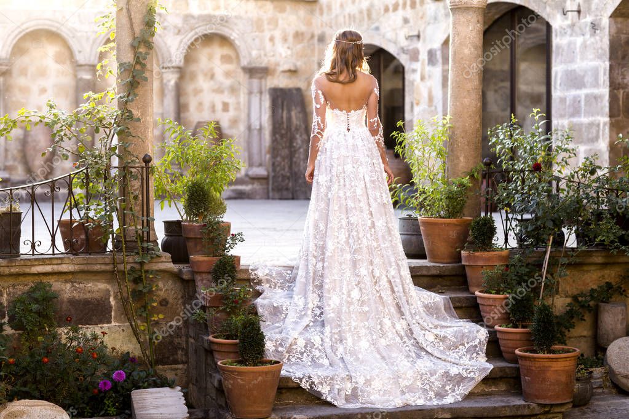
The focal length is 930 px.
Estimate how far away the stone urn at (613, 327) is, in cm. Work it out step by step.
Edges: (607, 302), (606, 348)
True span ≈ 33.6 cm
Apparent span = √((607 - 606)² + (348 - 302)²) = 46 px
Depth = focal length · true span / apparent span = 930 · 33.6 / 46 = 679.3 cm
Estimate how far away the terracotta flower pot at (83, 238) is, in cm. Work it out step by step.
Edges: (60, 236), (108, 236)
True span ≈ 32.3 cm
Apparent span = 108 - 60 = 48 px
Depth = focal length · true span / apparent span = 930 · 32.3 / 48 = 625.8 cm
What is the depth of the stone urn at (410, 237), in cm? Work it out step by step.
Edges: (406, 215), (416, 258)
True span ≈ 34.6 cm
Apparent span = √((416 - 406)² + (258 - 215)²) = 44 px
Depth = focal length · true span / apparent span = 930 · 34.6 / 44 = 731.3 cm
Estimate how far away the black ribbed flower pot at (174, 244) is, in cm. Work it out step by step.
Edges: (168, 220), (177, 263)
True span ≈ 31.8 cm
Apparent span = √((177 - 168)² + (263 - 220)²) = 44 px
Depth = focal length · true span / apparent span = 930 · 31.8 / 44 = 672.1 cm
